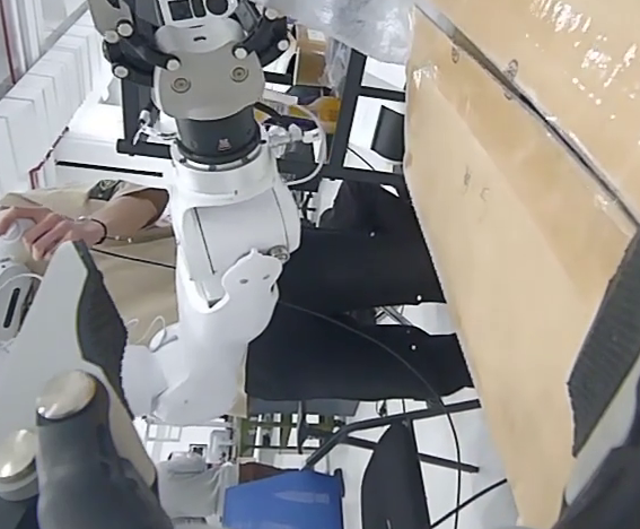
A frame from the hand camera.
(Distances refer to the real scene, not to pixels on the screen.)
- Euclidean pixel (x=195, y=3)–pixel (x=245, y=95): 2.7 inches
- Euclidean pixel (x=611, y=112)–pixel (x=163, y=79): 11.9 inches
- Euclidean pixel (x=303, y=500)–pixel (x=563, y=129): 58.8 inches
- depth reading for pixel (x=563, y=129): 5.6 inches
- closer to camera (pixel (x=503, y=405) vs pixel (x=195, y=3)): Pixel (x=503, y=405)
